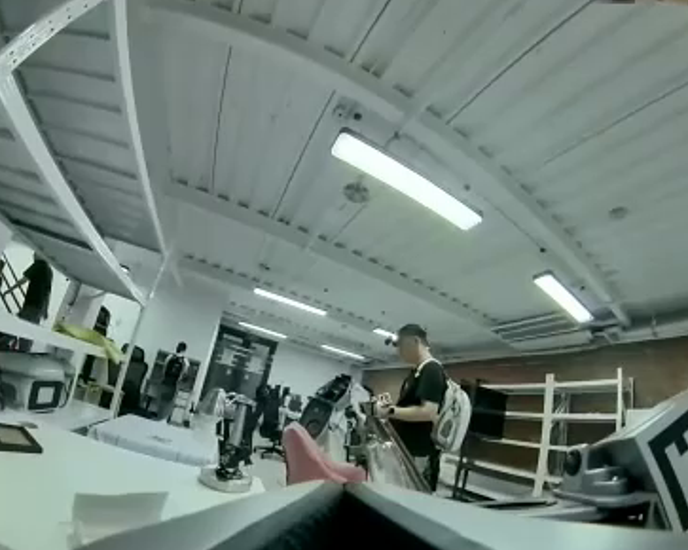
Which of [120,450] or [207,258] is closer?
[120,450]

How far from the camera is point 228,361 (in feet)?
14.203

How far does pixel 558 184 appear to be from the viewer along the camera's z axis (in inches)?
76.08

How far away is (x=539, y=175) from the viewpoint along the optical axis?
1.929 m

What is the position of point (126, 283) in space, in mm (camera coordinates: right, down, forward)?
(-1211, 1, 1371)

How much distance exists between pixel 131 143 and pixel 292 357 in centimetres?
402.2

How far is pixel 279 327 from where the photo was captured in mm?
4545

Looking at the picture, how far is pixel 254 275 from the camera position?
15.393ft

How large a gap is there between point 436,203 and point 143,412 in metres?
3.664

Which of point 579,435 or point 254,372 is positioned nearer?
point 579,435

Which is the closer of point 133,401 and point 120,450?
point 120,450

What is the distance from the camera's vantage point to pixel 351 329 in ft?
15.770

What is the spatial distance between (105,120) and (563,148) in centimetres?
254.8

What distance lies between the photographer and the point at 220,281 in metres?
4.573

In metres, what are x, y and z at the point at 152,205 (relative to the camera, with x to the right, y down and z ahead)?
(-1.061, -0.427, 1.443)

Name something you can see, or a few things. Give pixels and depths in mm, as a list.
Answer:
- case (118, 513): 272 mm

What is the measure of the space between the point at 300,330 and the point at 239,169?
2.794 m

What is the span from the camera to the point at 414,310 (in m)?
4.578
